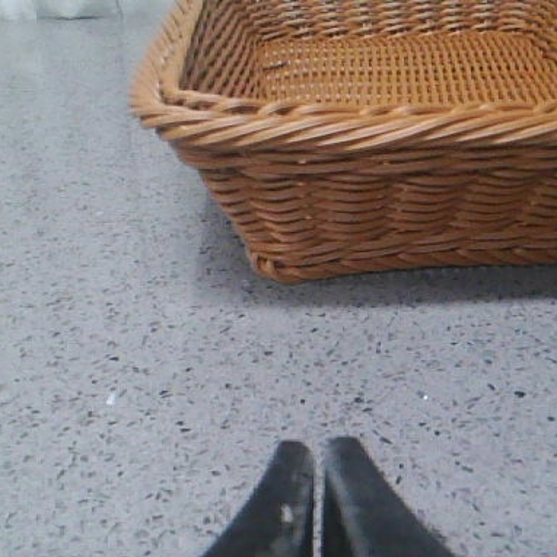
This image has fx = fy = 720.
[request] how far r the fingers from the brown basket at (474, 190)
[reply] approximately 4.9 inches
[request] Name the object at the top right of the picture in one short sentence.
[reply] It is a brown woven wicker basket.
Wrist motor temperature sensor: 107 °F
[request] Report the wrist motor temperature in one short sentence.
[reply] The wrist motor temperature is 107 °F.
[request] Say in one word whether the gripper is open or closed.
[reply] Closed
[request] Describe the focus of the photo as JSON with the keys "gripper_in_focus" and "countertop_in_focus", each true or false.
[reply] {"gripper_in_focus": false, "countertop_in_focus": true}
